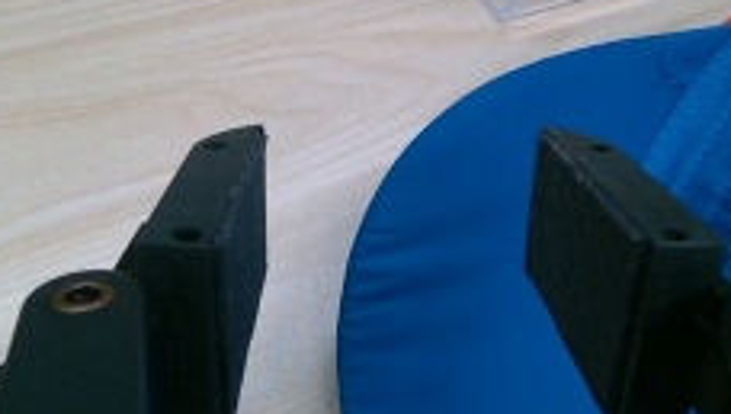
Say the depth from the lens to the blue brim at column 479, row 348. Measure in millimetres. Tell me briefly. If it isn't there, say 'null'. About 156 millimetres.
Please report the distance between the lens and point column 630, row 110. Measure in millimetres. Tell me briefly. Close to 166 millimetres.
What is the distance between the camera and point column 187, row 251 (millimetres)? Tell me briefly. 77 millimetres.
